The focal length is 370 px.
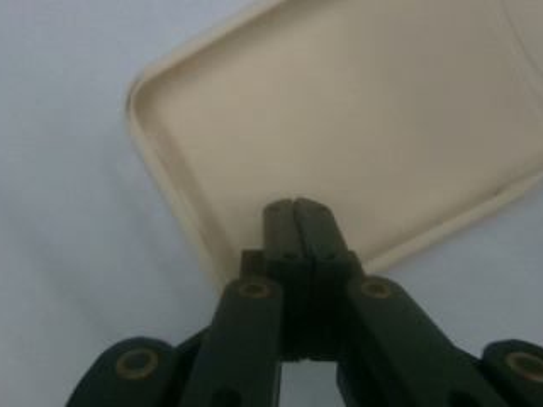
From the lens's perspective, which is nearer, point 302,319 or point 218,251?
point 302,319

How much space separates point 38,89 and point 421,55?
121 millimetres

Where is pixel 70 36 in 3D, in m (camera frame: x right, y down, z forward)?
(-0.064, -0.053, 0.115)

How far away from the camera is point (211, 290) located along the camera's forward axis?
11.9 centimetres

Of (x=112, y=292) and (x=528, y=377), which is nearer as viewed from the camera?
(x=528, y=377)

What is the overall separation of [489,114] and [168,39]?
4.01 inches

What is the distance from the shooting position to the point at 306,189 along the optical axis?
95mm

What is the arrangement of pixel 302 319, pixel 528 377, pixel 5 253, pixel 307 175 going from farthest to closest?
1. pixel 5 253
2. pixel 307 175
3. pixel 302 319
4. pixel 528 377

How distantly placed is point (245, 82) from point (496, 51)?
7.7 cm

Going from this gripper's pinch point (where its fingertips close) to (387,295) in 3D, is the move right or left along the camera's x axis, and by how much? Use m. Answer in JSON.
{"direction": "right", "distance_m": 0.017}

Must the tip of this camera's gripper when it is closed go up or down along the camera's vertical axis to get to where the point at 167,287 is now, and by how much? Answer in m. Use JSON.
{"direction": "down", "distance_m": 0.021}

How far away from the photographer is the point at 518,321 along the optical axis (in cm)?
11.8

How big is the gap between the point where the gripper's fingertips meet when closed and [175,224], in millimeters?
36

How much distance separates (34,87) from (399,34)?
0.381ft

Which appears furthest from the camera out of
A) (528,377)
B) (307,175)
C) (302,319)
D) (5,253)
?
(5,253)

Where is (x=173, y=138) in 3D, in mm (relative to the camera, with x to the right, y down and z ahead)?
(-31, -21, 116)

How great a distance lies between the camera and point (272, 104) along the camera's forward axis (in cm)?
11.5

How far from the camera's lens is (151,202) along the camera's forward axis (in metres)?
0.12

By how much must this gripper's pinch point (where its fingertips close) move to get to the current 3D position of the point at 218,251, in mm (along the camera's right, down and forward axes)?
(-22, 9, 3)

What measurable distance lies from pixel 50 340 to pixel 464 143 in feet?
0.48

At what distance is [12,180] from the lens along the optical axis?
0.383 ft

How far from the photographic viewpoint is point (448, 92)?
11.4cm

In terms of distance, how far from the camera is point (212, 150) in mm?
116

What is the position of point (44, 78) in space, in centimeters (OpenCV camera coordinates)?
(-7.3, -4.0, 11.5)

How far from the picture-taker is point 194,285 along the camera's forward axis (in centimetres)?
11.9

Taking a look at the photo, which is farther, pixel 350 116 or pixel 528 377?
pixel 350 116

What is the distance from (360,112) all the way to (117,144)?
7.7 cm
